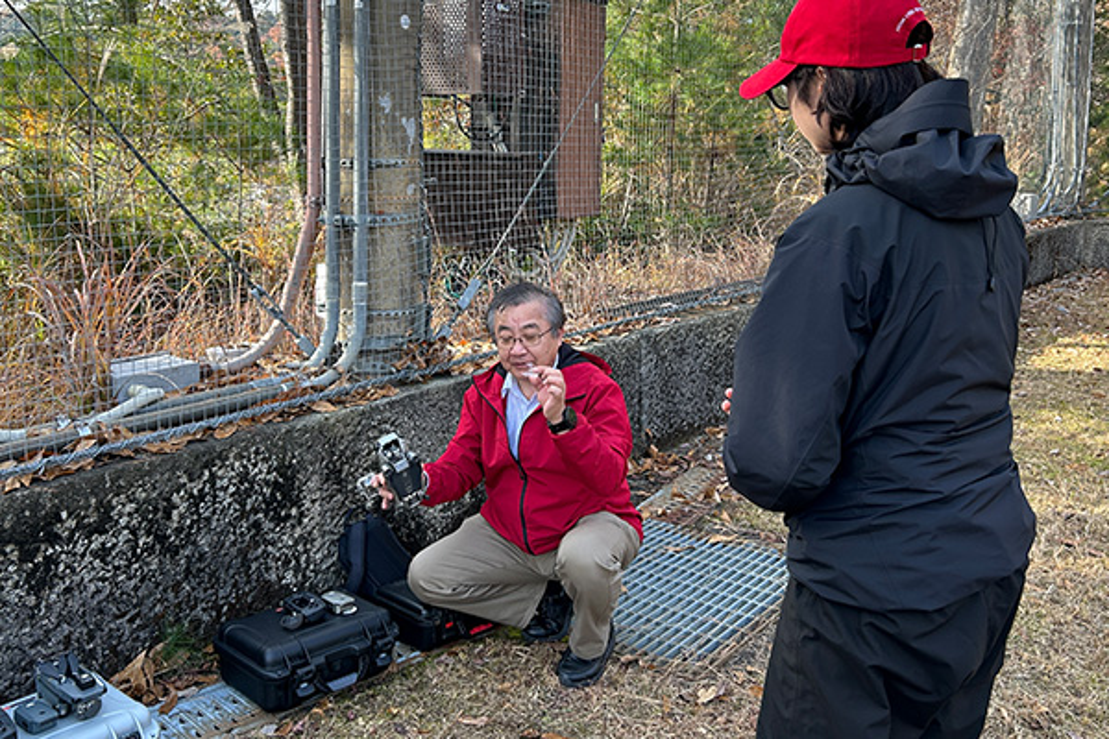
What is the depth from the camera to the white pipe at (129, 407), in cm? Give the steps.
Edge pixels: (85, 424), (160, 387)
True span across the view ≈ 28.1 cm
Span in the image = √((160 − 85)² + (424 − 387)²) = 84 px
Focal length ≈ 990 px
Depth = focal length × true span / span in the image = 990 × 28.1 / 84 = 331.2 cm
